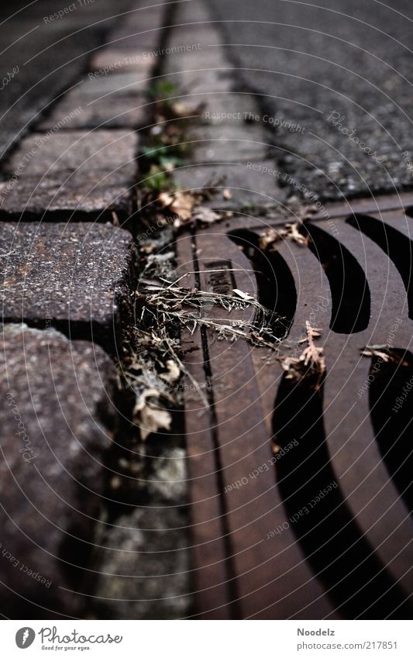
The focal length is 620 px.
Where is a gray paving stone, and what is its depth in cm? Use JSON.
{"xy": [145, 566], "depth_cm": 35.8}
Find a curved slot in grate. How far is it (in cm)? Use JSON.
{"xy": [326, 509], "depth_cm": 38.8}
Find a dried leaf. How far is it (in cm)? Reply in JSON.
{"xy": [150, 414], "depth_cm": 42.7}
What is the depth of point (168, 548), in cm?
36.3
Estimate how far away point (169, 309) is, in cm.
50.6
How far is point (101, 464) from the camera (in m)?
0.38
